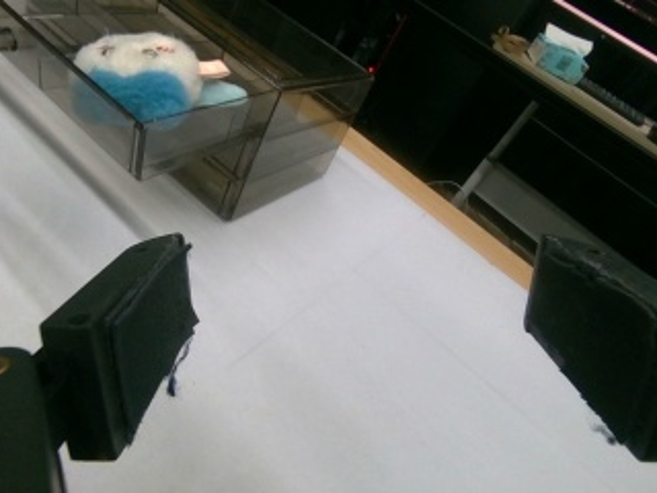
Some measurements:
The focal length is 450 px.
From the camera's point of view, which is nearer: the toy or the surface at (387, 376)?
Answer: The toy
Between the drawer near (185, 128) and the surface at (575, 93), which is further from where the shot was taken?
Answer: The surface at (575, 93)
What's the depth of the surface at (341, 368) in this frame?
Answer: 26.5 centimetres
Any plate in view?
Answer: No
